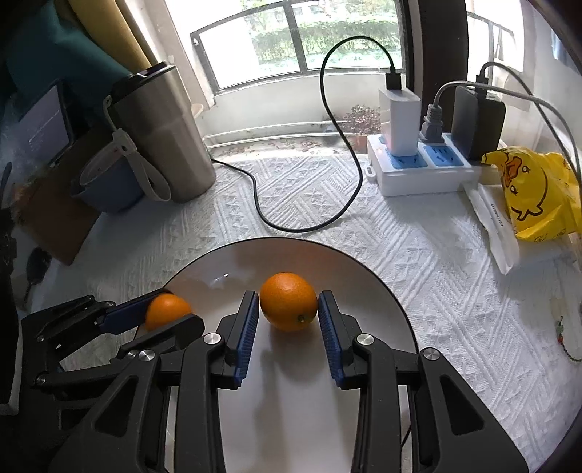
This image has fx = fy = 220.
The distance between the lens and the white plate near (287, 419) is 9.6 centimeters.
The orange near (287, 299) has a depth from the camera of 11.2 centimeters.
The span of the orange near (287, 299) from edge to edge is 3.3 centimeters.
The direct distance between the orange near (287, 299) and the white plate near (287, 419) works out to 7.3 centimeters.
